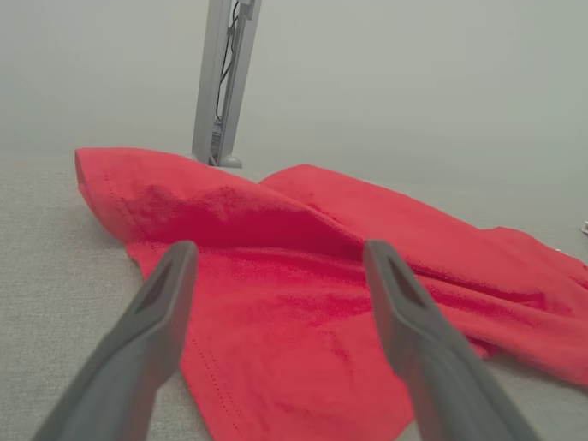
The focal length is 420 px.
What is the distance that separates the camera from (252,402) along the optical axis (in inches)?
8.22

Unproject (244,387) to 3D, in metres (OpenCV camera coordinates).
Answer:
(-0.025, 0.085, 0.213)

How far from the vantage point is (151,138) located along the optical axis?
675 millimetres

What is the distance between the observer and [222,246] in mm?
296

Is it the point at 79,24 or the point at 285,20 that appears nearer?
the point at 79,24

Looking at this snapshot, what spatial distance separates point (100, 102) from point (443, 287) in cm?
55.7

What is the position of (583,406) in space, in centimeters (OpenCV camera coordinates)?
(18.7, 12.0, 26.9)

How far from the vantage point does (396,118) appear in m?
0.778

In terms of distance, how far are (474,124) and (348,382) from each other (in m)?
0.732

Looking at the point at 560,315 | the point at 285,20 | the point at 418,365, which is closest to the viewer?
the point at 418,365

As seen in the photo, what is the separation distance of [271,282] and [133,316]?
0.202 meters

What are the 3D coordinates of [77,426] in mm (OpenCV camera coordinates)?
(-31, 30, 60)

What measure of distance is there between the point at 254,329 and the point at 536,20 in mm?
771

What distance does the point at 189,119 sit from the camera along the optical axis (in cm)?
67.5

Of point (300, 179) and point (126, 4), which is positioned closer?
point (300, 179)

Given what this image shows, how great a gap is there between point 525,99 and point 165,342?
913mm

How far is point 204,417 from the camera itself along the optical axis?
7.80 inches

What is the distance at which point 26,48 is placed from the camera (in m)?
0.555

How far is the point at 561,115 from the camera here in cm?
86.0

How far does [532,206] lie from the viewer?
557 millimetres

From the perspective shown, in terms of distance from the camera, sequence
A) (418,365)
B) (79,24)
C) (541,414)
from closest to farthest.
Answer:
(418,365) < (541,414) < (79,24)

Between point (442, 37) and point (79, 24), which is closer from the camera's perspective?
point (79, 24)

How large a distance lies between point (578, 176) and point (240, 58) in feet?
2.706
